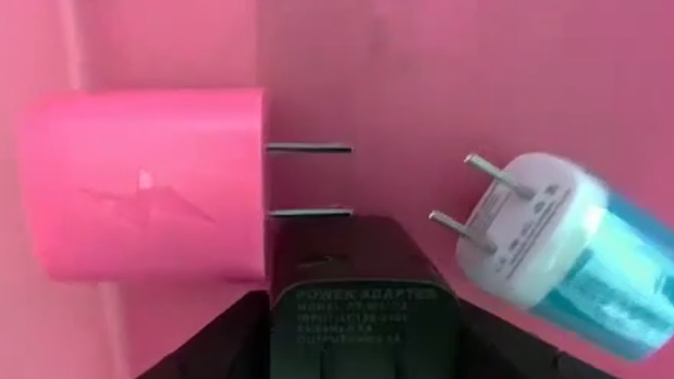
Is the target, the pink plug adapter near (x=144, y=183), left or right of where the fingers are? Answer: left
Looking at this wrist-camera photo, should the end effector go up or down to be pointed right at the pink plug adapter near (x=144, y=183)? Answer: up
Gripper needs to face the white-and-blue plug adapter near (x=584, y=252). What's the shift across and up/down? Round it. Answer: right: 0.04 m / up: 0.02 m
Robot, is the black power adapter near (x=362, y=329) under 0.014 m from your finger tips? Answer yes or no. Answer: no
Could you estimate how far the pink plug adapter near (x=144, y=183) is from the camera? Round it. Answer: 0.08 m
